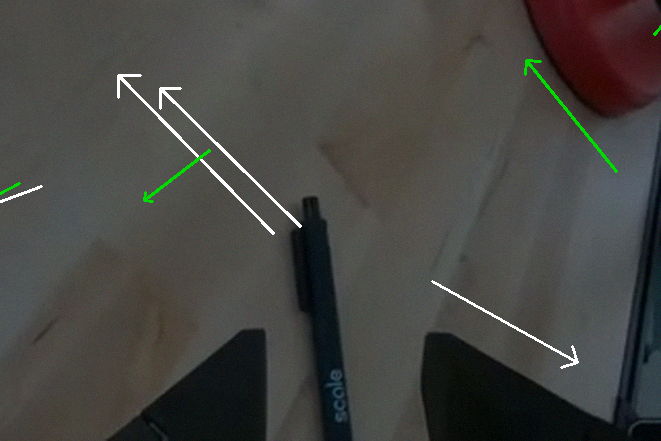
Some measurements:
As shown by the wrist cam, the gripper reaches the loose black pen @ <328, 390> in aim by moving down.
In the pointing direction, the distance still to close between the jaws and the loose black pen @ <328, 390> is 10.4 cm.
